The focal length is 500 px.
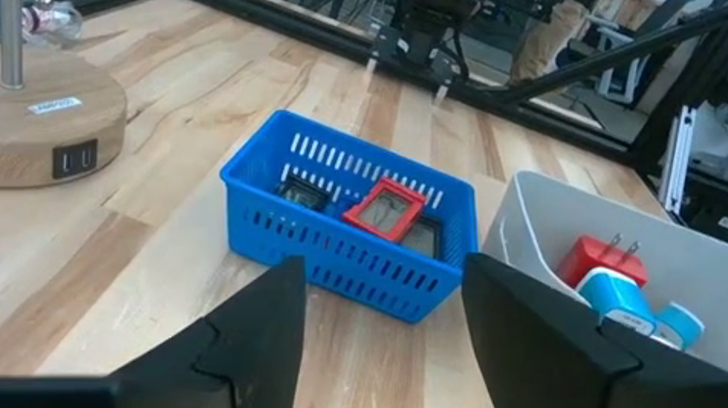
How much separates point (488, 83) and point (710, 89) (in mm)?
291

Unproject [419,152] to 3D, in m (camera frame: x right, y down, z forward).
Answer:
(0.059, -0.056, 0.532)

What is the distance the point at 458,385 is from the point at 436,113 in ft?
1.399

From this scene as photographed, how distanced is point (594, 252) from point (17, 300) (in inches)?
13.47

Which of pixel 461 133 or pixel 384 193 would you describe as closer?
pixel 384 193

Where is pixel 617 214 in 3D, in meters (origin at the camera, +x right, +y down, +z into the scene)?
(0.185, 0.008, 0.367)

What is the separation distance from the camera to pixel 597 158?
731 millimetres

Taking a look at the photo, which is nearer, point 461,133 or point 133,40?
point 133,40

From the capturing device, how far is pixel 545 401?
7.4 centimetres

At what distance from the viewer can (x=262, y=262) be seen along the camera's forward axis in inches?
11.97

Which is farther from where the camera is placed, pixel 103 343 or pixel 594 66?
pixel 594 66

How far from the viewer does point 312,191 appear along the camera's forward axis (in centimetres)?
36.7

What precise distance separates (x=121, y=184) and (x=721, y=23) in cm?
72.5

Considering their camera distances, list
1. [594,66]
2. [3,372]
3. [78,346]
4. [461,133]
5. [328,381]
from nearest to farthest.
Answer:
[3,372] < [78,346] < [328,381] < [461,133] < [594,66]

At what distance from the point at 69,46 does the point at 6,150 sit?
0.234m

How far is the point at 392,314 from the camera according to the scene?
305 millimetres

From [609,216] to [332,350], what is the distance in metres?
0.230

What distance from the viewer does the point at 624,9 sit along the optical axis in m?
5.107

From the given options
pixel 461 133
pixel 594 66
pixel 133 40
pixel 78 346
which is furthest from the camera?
pixel 594 66

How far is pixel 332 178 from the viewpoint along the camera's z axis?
37.3 centimetres

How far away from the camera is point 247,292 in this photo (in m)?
0.084

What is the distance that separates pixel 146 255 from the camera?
28.0 centimetres

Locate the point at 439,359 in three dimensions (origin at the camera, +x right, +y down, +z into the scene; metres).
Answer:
(0.044, 0.092, 0.296)
